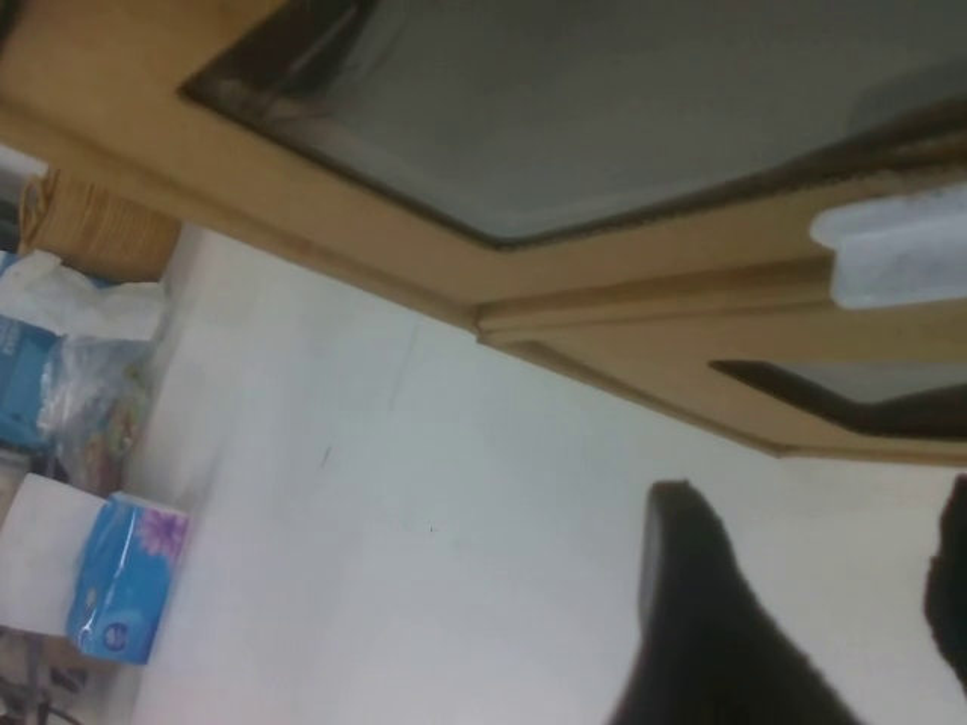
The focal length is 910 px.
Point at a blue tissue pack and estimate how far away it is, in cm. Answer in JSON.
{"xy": [132, 550], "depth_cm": 83.1}
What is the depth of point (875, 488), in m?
0.320
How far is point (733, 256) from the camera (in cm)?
17.8
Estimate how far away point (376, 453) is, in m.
0.616
